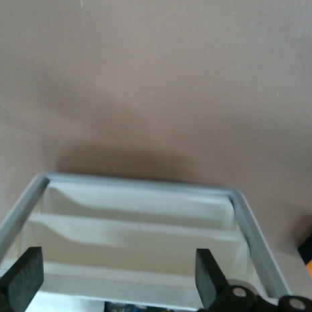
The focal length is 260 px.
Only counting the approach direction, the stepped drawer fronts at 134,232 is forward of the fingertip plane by 0.13 m.
